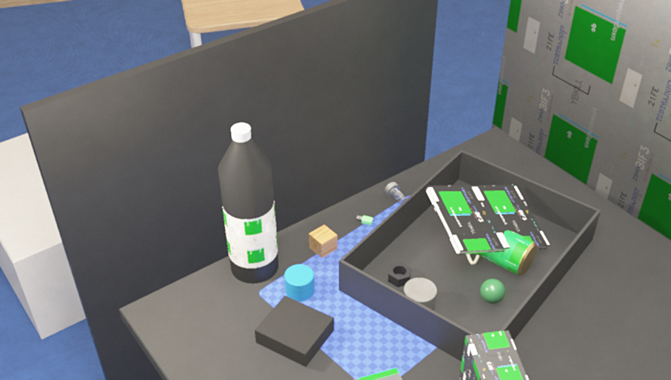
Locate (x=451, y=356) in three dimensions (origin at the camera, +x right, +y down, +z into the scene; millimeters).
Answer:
(190, 273, 1299)

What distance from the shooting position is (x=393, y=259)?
146.7 cm

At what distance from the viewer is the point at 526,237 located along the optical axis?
56.47 inches

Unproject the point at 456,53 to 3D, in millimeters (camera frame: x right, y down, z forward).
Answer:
(550, -622, 3609)

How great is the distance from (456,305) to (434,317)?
0.383 ft

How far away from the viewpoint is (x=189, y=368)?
1.284m

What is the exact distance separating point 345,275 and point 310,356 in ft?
0.532

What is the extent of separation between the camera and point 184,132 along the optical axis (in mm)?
1577

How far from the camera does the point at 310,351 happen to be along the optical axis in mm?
1277

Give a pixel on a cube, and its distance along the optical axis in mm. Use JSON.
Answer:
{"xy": [323, 241], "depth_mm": 1455}

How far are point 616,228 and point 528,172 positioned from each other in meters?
0.222

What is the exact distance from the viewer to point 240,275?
142.0cm

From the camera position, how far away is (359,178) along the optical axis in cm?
199.0

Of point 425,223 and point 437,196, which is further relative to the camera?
point 425,223

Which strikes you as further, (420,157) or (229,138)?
(420,157)

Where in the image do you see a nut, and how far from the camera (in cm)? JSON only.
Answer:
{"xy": [399, 270], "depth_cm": 143.3}

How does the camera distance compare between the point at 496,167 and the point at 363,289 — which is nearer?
the point at 363,289

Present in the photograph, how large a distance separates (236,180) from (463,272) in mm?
456

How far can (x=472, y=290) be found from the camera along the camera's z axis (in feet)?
4.615
